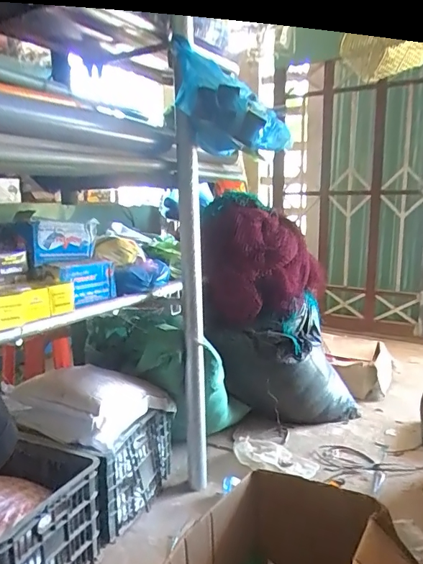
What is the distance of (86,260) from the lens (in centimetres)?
123.2

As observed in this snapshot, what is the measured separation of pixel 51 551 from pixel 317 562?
583mm

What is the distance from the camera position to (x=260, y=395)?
170.5cm

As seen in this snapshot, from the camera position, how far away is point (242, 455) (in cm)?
155.1

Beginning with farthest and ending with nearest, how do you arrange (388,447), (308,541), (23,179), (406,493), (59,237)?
(23,179) > (388,447) > (406,493) > (59,237) > (308,541)

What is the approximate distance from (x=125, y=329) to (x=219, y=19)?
1032 millimetres

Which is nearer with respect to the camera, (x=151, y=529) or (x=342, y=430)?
(x=151, y=529)

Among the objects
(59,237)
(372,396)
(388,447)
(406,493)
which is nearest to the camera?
(59,237)

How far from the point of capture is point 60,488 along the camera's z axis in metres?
1.039

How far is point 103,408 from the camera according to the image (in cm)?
120.1

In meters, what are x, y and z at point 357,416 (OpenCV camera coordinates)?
(0.601, 0.556, 1.871)

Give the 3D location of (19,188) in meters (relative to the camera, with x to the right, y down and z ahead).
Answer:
(-1.012, -0.496, 2.395)

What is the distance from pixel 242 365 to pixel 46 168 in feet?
3.121

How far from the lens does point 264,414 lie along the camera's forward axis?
1.855 m

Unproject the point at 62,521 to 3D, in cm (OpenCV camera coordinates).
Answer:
(-34.1, 54.8, 103.6)

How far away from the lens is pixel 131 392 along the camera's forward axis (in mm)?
1297

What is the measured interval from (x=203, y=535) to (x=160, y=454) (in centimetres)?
64.0

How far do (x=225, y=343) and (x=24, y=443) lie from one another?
74.2 cm

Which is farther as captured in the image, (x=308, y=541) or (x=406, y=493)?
(x=406, y=493)

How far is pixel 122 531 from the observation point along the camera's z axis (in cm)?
125.9

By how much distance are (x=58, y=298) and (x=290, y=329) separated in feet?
2.835

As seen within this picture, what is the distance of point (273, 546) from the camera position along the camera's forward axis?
92.6 centimetres

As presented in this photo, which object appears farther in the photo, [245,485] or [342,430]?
[342,430]
